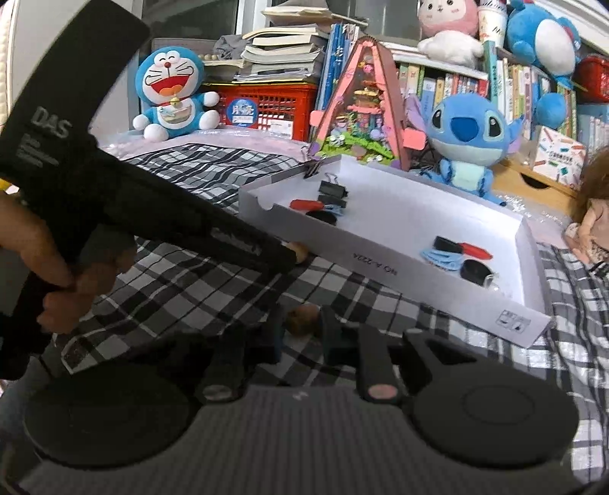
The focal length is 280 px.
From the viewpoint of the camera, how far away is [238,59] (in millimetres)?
584

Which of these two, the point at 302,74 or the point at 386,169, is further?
the point at 302,74

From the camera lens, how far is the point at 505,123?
337 millimetres

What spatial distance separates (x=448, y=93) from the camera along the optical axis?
18.20 inches

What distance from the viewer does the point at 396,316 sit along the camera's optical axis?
186mm

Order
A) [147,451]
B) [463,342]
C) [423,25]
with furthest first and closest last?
[423,25] > [463,342] > [147,451]

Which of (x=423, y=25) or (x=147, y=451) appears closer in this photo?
(x=147, y=451)

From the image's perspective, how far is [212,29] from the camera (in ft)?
2.291

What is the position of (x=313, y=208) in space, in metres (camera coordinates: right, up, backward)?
(0.013, 0.035, -0.291)

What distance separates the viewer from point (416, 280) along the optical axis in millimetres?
195

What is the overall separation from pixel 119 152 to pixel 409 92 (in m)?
0.624

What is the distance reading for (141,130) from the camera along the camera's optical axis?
584mm

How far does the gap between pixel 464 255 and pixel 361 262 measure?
0.133m

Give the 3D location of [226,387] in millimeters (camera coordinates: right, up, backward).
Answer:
(-17, -33, -58)

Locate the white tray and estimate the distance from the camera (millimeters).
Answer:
(381,263), 206 millimeters

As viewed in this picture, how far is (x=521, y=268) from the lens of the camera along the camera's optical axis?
0.247 metres

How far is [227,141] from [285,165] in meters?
0.198

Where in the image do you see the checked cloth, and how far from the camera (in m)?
(213, 289), 0.199 m

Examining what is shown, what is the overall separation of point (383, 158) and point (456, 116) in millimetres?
152
